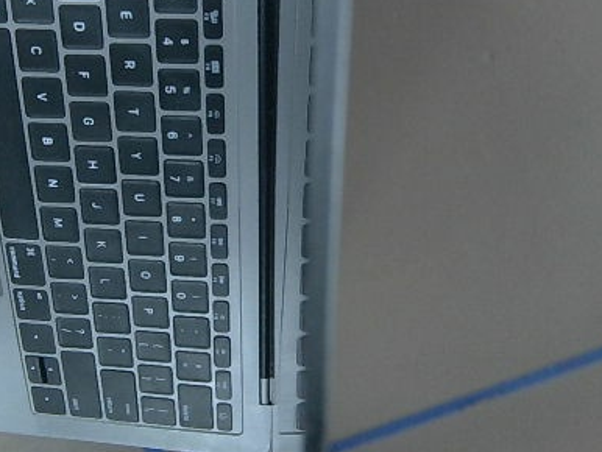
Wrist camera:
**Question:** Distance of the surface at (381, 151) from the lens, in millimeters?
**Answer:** About 365 mm.

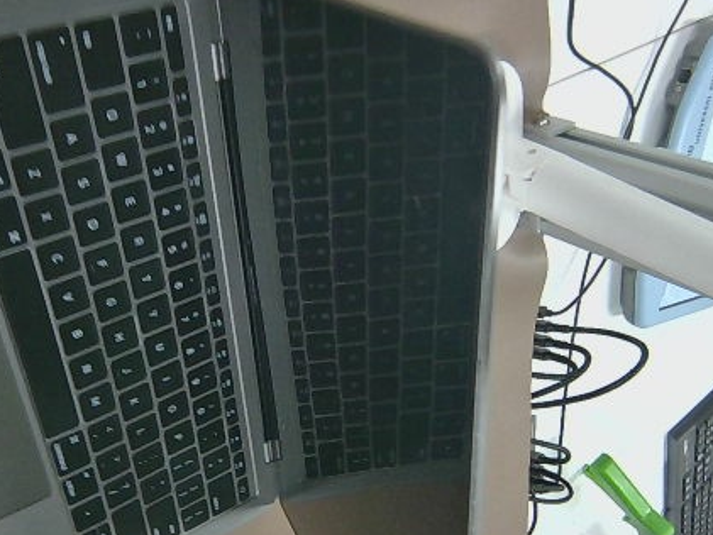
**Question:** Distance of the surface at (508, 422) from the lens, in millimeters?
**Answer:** About 610 mm.

